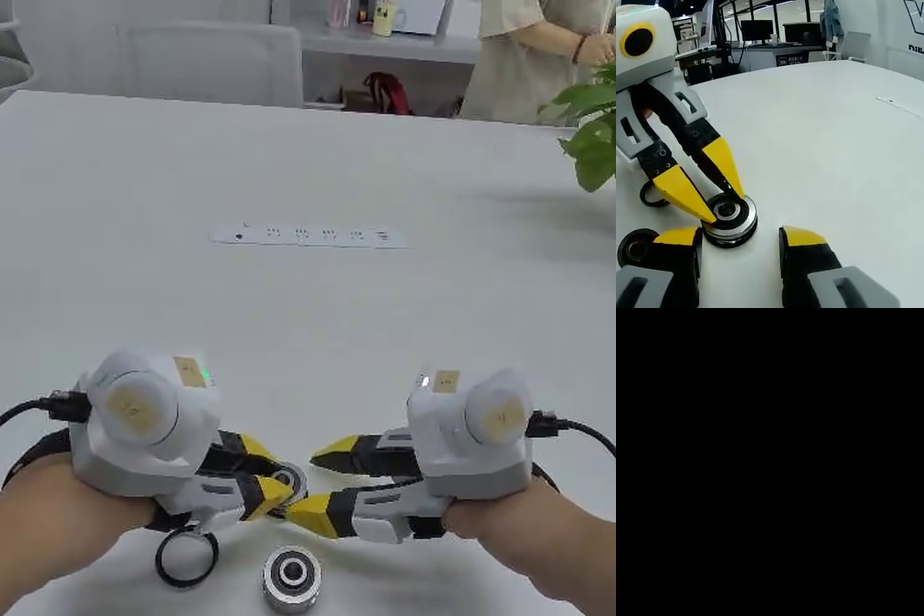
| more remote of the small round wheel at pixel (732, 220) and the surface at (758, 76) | surface at (758, 76) |
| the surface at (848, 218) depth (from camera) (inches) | 5.4 |
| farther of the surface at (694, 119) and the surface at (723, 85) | surface at (723, 85) |
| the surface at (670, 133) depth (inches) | 10.7 |
